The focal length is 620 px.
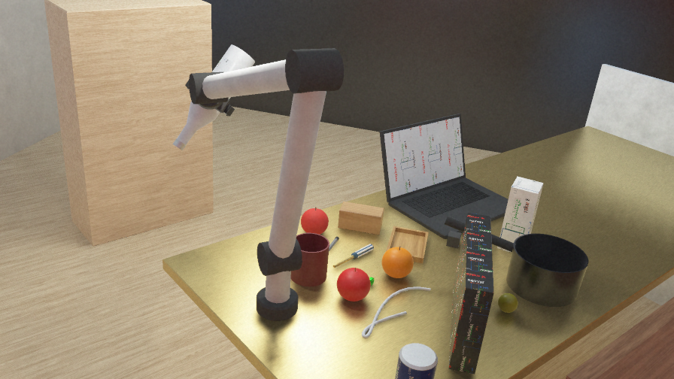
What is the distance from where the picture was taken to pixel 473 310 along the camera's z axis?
3.730 feet

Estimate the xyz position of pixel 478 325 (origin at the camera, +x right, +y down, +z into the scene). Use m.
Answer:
(0.262, 0.252, 1.149)

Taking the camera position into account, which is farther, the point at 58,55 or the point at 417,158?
the point at 58,55

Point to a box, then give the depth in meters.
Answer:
[472,294], 1.123 meters

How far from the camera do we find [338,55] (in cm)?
98.0

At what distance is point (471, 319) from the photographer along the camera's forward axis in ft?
3.758

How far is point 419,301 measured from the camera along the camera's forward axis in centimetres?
139.3

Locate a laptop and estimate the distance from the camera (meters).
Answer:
[433,175], 1.896 meters

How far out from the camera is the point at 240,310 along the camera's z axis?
1316 mm

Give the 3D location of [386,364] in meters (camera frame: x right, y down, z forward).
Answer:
(0.095, 0.339, 1.203)

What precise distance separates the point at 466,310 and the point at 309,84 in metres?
0.508

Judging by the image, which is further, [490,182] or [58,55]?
[58,55]

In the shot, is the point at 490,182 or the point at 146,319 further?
the point at 146,319

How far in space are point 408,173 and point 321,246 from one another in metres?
0.487

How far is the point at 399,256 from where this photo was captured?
56.54 inches

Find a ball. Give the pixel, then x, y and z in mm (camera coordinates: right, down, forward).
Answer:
(508, 302), at (374, 248, 1359)

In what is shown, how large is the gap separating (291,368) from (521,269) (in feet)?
1.920

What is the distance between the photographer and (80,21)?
217.9 cm

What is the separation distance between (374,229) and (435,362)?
0.626 meters

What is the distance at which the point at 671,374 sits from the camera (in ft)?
2.747

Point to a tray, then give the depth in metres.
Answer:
(409, 241), 1.619 metres
